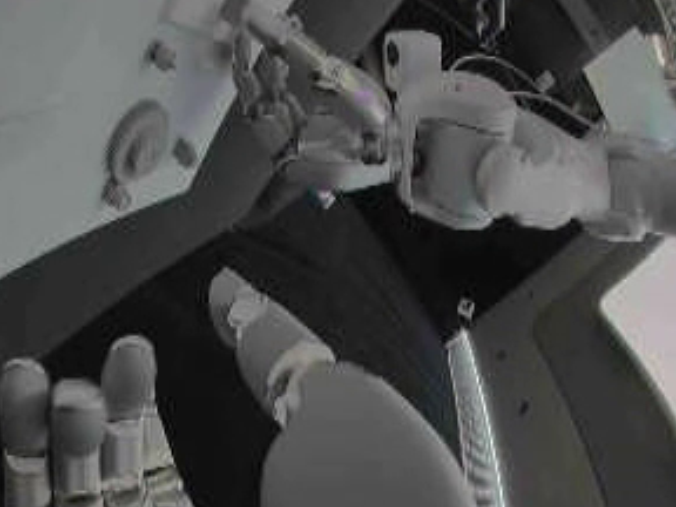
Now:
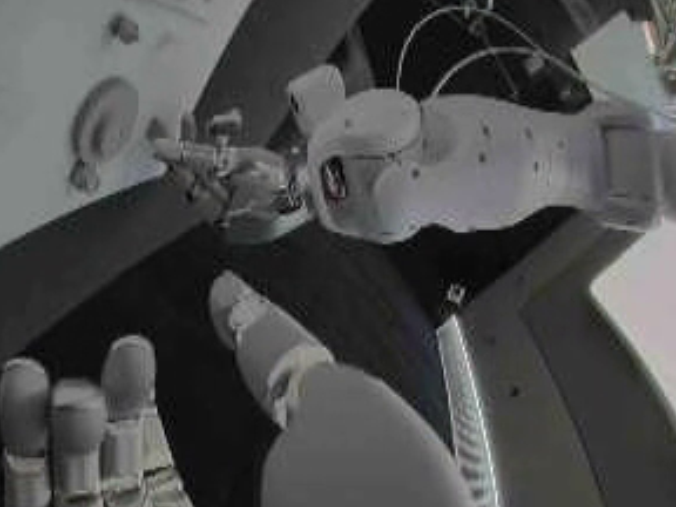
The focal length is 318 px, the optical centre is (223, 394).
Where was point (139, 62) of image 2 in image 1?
[171, 86]
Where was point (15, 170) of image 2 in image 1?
[54, 186]
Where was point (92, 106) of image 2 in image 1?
[127, 128]
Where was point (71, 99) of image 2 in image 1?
[108, 121]
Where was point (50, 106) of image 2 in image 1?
[89, 127]
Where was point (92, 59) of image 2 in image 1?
[129, 84]
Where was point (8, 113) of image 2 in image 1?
[51, 133]
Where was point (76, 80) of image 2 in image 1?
[114, 104]
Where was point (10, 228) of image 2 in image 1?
[45, 241]
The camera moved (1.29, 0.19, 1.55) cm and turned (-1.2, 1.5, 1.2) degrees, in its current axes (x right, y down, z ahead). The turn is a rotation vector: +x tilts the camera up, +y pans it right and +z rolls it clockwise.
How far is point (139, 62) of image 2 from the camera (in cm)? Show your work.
In image 1: (171, 86)
Lens distortion: too large to triangulate
Depth by eye ≈ 18.7 cm
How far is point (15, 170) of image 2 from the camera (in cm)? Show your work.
In image 1: (54, 186)
Lens distortion: too large to triangulate
Depth by eye ≈ 16.4 cm
